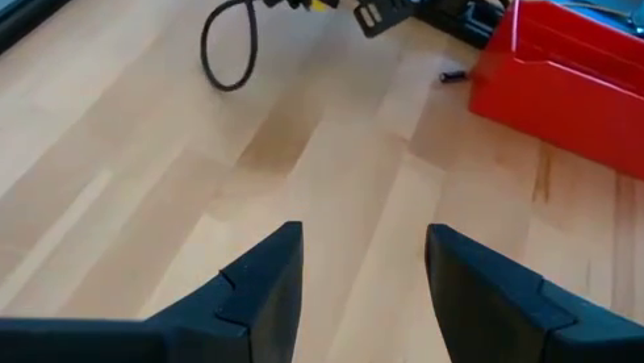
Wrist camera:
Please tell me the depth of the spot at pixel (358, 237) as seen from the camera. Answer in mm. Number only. 378
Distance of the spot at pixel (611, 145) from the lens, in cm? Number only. 46
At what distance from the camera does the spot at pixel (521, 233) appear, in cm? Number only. 42
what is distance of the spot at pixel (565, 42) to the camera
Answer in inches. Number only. 19
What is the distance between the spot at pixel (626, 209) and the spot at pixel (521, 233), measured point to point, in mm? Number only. 147
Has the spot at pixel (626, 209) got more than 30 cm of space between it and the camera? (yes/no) yes
